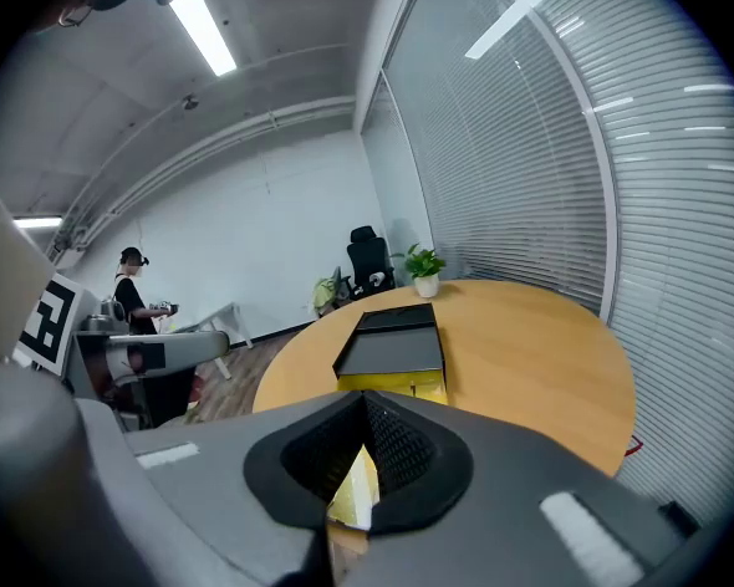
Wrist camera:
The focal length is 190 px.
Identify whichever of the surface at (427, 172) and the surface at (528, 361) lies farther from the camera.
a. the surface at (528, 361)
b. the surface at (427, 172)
b.

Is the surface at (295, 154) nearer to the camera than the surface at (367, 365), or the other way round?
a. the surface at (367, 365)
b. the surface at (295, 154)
a.

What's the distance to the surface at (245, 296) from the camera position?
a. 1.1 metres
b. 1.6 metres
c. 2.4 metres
c.

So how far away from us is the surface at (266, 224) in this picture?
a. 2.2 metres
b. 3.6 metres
a.

